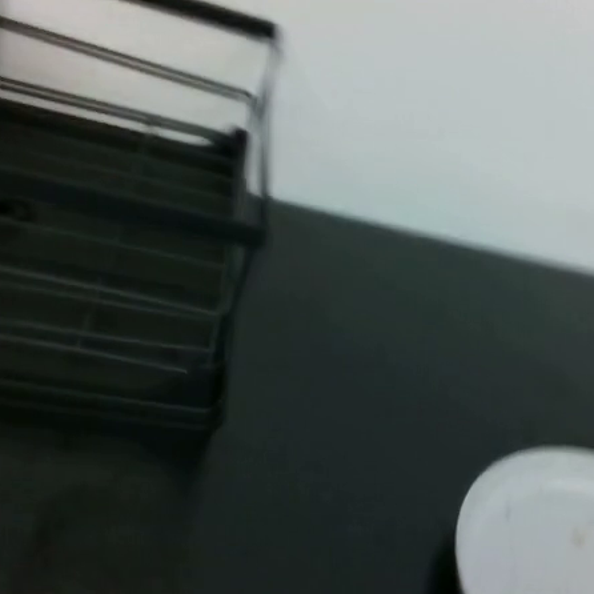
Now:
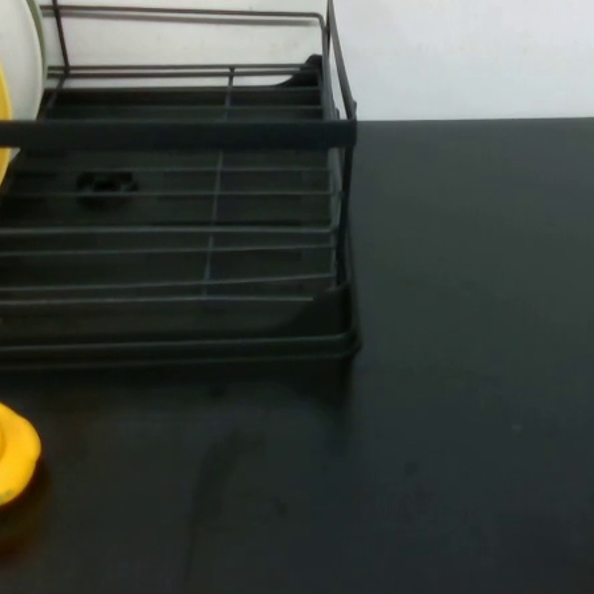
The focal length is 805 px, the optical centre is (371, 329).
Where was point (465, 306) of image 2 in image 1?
[329, 401]
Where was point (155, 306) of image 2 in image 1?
[27, 346]
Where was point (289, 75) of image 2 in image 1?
[209, 139]
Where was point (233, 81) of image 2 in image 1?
[153, 131]
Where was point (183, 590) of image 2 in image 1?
out of view
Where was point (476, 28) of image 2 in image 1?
[390, 140]
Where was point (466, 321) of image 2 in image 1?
[327, 415]
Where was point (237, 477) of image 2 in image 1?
[74, 535]
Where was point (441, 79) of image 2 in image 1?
[351, 176]
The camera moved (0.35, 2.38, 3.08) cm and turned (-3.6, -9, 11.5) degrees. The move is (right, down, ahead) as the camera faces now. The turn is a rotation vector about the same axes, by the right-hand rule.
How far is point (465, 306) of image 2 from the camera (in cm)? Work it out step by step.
In image 1: (329, 401)
Lens distortion: small
Without the rotation = (329, 401) rotated by (3.6, 9, -11.5) degrees = (465, 345)
Disparity in y = 345 - 306 = 39 px
Pixels from centre = 345 - 329 = 16 px
Depth = (focal length * move down - pixels from centre * move ahead) / disparity = (805 * 2.38 - 16 * 3.08) / 39 = (1915.9 - 49.28) / 39 = 1866.62 / 39 = 47.9 cm
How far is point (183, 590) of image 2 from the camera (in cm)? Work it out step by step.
In image 1: out of view, so can't triangulate
Estimated depth ≈ 33.4 cm
